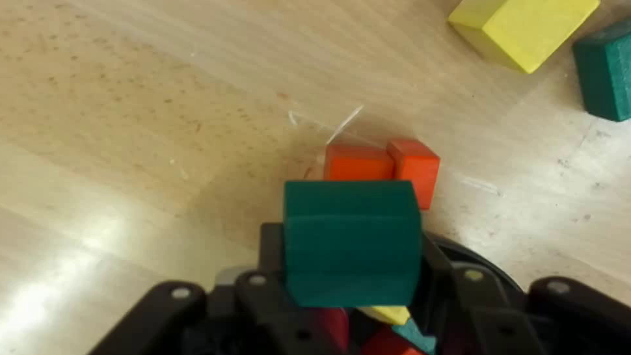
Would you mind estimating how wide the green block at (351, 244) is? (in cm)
4.3 cm.
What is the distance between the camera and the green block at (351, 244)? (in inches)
5.8 in.
